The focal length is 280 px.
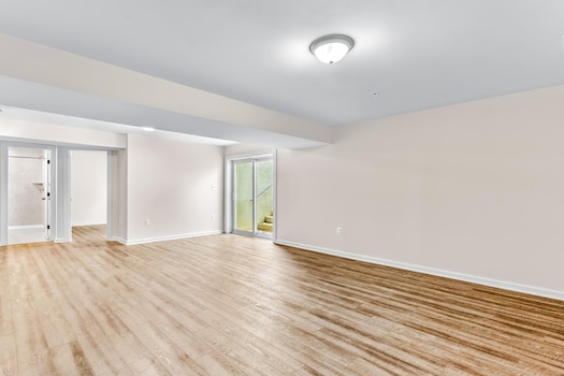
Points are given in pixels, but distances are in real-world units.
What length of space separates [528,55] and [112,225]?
762 centimetres

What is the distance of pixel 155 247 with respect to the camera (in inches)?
225

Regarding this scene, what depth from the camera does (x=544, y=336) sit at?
2462 mm

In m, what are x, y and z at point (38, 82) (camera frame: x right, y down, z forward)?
(-2.07, -0.89, 2.29)

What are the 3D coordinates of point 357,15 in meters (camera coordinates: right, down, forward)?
(0.51, -1.18, 2.00)

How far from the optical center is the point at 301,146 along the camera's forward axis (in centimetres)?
574

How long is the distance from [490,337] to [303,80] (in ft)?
9.73

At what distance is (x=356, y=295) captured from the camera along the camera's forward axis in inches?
130

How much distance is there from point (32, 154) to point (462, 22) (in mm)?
10090

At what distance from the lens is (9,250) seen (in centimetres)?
515

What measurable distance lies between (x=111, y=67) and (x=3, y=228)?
5.39m

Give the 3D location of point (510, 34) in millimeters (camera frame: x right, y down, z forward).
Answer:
(1772, -1188, 2328)

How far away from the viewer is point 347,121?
5.10m

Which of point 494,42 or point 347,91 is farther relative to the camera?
point 347,91

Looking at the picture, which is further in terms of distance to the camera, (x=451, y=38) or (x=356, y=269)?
(x=356, y=269)

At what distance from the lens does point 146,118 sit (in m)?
3.47

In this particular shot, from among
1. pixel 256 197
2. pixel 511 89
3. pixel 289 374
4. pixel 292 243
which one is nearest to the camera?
pixel 289 374

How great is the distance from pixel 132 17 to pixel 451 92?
11.7 ft

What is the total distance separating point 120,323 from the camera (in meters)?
2.44

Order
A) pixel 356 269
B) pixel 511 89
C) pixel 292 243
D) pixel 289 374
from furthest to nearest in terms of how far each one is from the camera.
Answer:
pixel 292 243, pixel 356 269, pixel 511 89, pixel 289 374

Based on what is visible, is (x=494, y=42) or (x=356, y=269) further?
(x=356, y=269)

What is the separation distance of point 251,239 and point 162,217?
2212 mm

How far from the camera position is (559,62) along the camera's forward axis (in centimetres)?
284
